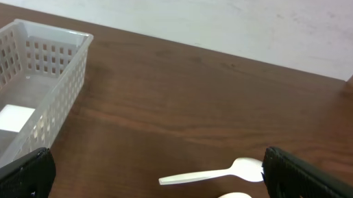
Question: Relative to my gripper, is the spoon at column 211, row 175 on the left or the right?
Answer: right

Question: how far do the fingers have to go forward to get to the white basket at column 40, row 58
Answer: 0.274 meters

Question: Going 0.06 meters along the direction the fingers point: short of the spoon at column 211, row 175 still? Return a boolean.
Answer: true

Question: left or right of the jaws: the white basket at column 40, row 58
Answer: left

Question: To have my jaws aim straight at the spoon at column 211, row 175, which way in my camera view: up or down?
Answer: down

